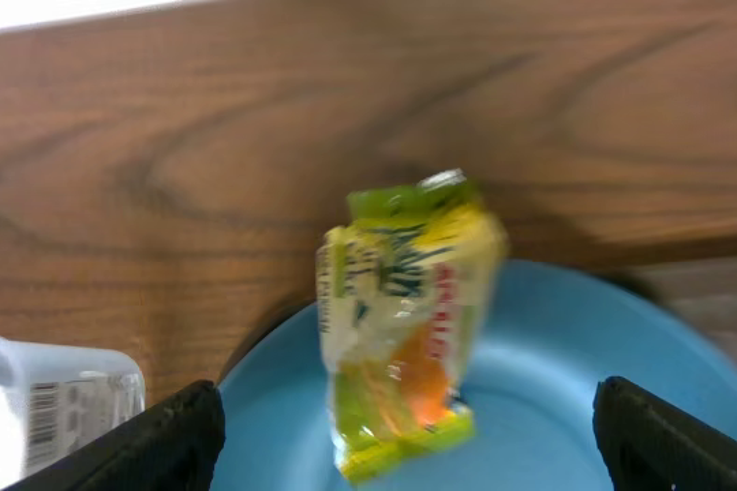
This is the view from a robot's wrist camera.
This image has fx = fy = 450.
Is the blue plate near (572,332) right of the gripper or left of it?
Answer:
Right.
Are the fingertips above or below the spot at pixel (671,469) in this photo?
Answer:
Above.
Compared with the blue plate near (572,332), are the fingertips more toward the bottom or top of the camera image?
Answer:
Bottom.
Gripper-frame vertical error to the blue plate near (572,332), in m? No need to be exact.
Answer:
Down: 0.03 m.
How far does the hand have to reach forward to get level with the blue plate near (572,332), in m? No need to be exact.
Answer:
0.06 m.
